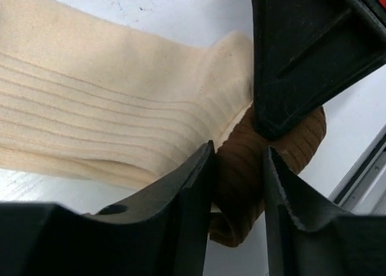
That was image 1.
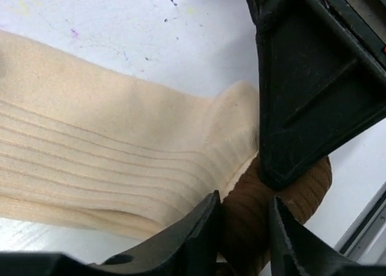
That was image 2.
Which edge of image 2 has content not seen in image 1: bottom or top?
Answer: top
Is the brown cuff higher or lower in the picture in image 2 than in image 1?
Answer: lower
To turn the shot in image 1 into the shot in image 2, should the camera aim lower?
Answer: no
